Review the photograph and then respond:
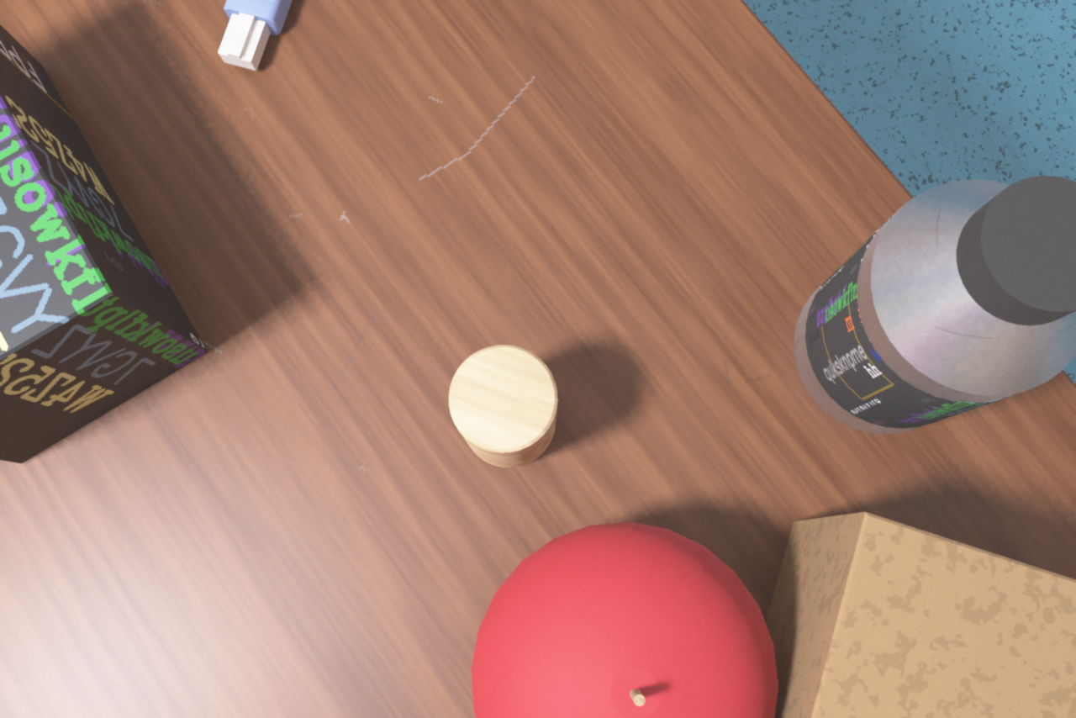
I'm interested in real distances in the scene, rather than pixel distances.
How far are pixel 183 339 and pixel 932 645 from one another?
0.727ft

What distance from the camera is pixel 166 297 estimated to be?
0.312 meters

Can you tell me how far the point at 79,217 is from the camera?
0.872ft

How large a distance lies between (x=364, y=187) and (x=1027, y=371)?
0.207m

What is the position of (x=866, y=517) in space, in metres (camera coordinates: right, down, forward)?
(0.079, 0.038, 0.242)

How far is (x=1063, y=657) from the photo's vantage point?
0.235 m

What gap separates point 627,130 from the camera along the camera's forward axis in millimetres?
338

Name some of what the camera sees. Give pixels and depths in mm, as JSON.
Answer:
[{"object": "cylinder", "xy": [504, 404], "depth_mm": 271}, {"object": "plug", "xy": [250, 29], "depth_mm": 335}]

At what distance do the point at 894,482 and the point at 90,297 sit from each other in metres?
0.238

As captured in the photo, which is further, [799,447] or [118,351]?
[799,447]

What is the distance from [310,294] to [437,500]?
79 mm

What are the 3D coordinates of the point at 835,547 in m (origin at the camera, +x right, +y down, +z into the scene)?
(0.076, 0.048, 0.258)

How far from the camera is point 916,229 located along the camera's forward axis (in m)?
0.241

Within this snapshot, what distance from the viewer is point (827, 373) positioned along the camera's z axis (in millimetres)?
295

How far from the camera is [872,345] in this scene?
10.06 inches

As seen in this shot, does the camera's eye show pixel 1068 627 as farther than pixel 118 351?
No

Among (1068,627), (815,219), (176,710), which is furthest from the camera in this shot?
(815,219)

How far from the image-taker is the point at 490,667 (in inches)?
9.84
